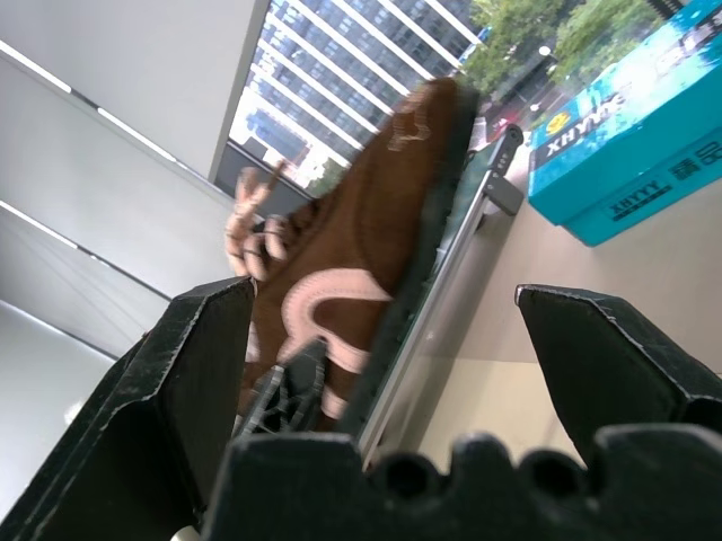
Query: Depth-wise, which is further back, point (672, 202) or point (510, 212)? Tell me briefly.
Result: Probably point (510, 212).
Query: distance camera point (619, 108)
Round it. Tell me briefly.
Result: That's 15 inches.
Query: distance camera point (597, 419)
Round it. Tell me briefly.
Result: 3 inches from the camera.
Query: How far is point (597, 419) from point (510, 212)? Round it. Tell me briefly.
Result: The distance is about 24 inches.
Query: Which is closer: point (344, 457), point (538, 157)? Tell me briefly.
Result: Point (344, 457) is closest.
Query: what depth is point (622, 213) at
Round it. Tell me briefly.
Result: That's 17 inches.
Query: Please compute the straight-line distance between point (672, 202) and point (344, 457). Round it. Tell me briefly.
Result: Best guess: 18 inches.
